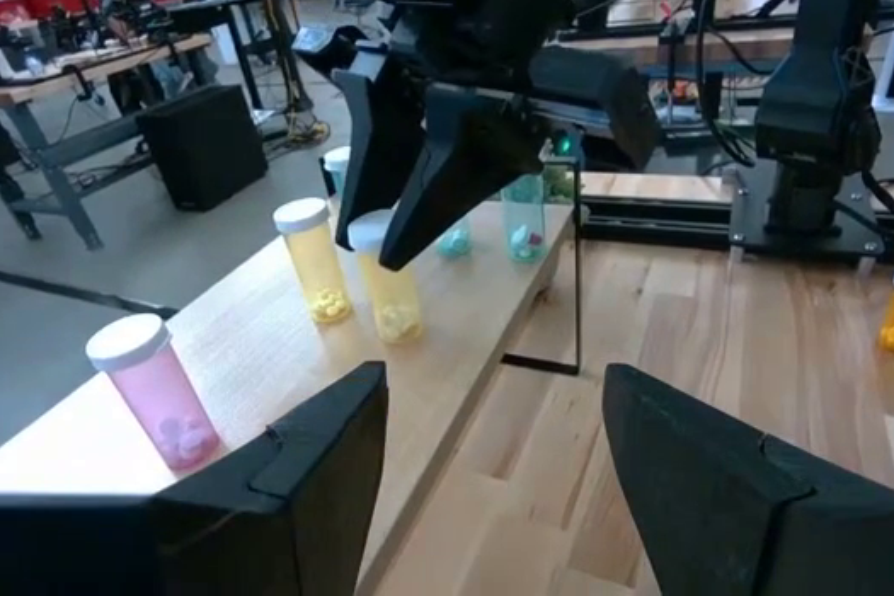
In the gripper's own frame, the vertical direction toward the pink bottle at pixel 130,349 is down.
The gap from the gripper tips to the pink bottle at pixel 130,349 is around 15 cm.
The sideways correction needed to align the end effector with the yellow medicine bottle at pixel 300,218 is 9 cm left.
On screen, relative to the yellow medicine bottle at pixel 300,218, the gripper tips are lower.
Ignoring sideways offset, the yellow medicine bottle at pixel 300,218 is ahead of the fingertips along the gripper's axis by 17 cm.
